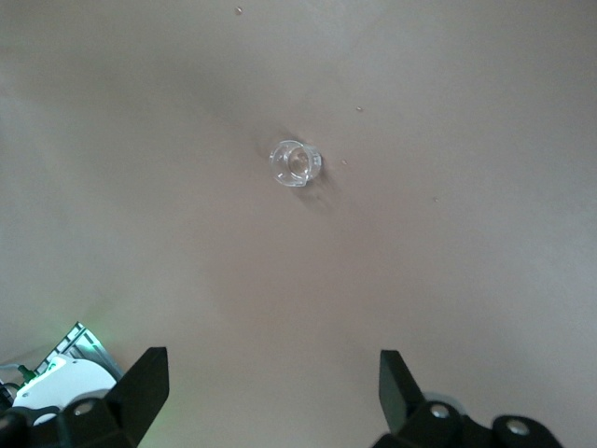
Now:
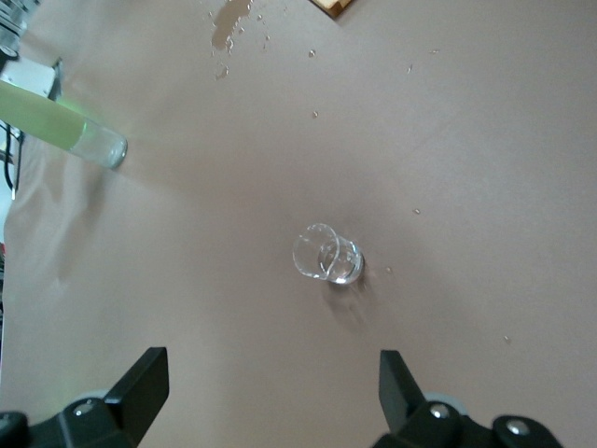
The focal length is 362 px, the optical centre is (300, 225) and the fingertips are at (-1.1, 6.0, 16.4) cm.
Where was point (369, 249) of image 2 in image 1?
[324, 147]
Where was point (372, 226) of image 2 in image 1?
[324, 126]
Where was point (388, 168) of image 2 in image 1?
[328, 69]
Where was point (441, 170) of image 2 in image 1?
[377, 69]
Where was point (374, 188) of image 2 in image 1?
[318, 90]
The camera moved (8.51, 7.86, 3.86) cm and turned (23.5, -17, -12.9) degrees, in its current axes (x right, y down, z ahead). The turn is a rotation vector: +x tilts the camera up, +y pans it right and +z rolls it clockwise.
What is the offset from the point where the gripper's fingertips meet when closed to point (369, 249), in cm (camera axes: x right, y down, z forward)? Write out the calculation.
In image 1: (324, 147)
Lens distortion: small
With the camera's turn undone = (324, 147) rotated by (-23.5, 17, 12.9) degrees = (439, 318)
Disparity in x = 439 - 369 = 70 px
Pixels from centre = 439 - 300 = 139 px
Depth = (focal length * move right - pixels from centre * move ahead) / disparity = (362 * 8.51 - 139 * 3.86) / 70 = (3080.62 - 536.54) / 70 = 2544.08 / 70 = 36.3 cm
Right of the camera = (x - centre x) * depth / focal length = (369 - 300) * 36.3 / 362 = 6.9 cm
Down from the camera = (y - centre y) * depth / focal length = (249 - 225) * 36.3 / 362 = 2.4 cm
Offset = (right, down, depth) - fingertips = (6.9, 2.4, 36.3) - (-1.1, 6.0, 16.4) = (8.0, -3.6, 19.9) cm
Between the fingers? no
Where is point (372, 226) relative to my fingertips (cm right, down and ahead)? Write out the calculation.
In image 1: (324, 126)
Lens distortion: small
With the camera's turn undone = (324, 126) rotated by (-23.5, 17, 12.9) degrees = (442, 297)
Disparity in y = 297 - 226 = 71 px
Pixels from centre = 297 - 225 = 72 px
Depth = (focal length * move down - pixels from centre * move ahead) / disparity = (362 * 7.86 - 72 * 3.86) / 71 = (2845.32 - 277.92) / 71 = 2567.4 / 71 = 36.2 cm
Right of the camera = (x - centre x) * depth / focal length = (372 - 300) * 36.2 / 362 = 7.2 cm
Down from the camera = (y - centre y) * depth / focal length = (226 - 225) * 36.2 / 362 = 0.1 cm
Offset = (right, down, depth) - fingertips = (7.2, 0.1, 36.2) - (-1.1, 6.0, 16.4) = (8.3, -5.9, 19.8) cm
Between the fingers? no
